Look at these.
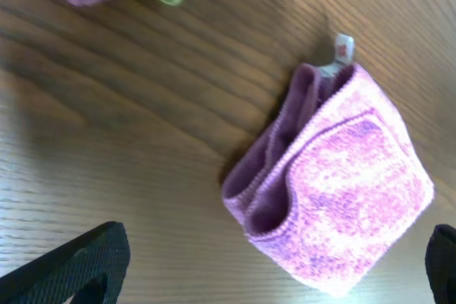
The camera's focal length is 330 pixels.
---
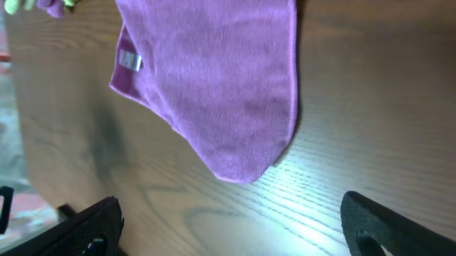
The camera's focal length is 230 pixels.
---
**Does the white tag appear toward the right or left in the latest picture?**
Left.

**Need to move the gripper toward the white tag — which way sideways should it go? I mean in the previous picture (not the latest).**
Right.

